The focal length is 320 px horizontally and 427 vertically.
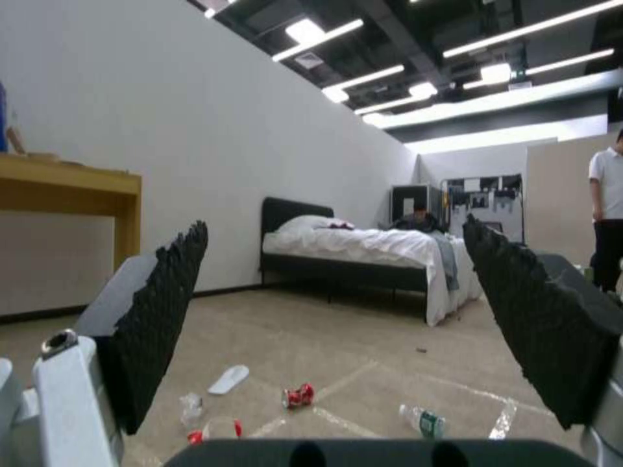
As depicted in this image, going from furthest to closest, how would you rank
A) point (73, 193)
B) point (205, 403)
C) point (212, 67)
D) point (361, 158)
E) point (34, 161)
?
point (361, 158)
point (212, 67)
point (73, 193)
point (34, 161)
point (205, 403)

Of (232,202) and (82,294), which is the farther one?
(232,202)

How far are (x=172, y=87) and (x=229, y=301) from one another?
1554 mm

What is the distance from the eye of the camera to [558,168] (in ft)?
16.561

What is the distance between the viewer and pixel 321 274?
10.349 feet

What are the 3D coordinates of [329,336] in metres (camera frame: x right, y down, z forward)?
(0.105, 0.513, 2.068)

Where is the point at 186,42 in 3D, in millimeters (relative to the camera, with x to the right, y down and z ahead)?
(-1182, -1327, 2921)

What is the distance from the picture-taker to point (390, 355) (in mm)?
1770

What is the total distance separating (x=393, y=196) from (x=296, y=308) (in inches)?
159.55

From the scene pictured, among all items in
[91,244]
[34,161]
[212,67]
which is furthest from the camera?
[212,67]

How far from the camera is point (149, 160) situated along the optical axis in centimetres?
266.5

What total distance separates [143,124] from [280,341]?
1.828 m

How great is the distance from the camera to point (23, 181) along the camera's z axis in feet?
6.244

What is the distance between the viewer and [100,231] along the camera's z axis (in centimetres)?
242.3

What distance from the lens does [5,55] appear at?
6.414 ft

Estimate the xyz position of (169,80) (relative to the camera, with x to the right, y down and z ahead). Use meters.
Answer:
(-1.283, -1.015, 2.800)

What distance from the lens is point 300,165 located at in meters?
4.207

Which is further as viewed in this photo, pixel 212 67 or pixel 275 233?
pixel 275 233

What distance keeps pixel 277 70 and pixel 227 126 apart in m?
0.989

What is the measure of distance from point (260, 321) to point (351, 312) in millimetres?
814

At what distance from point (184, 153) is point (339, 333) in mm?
1904

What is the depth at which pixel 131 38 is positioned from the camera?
2529 millimetres
